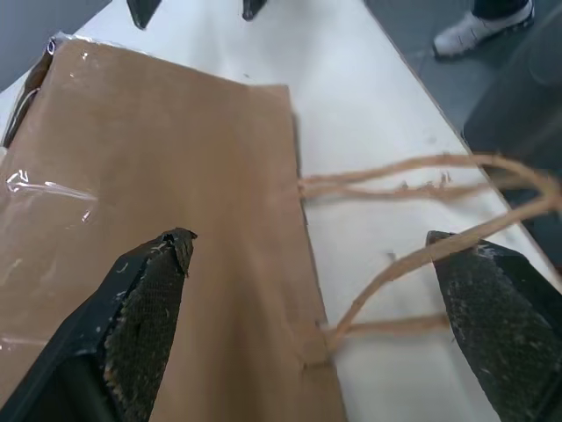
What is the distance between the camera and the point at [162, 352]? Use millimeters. Approximately 79 mm.
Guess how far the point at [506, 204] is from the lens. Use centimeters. Somewhere near 13.3 cm.
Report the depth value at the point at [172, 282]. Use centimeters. It's about 8.8 cm away.
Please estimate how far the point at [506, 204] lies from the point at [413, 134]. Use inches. approx 2.0 in
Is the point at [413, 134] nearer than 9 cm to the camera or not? No.
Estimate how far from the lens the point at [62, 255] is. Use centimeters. About 11.3 cm from the camera.
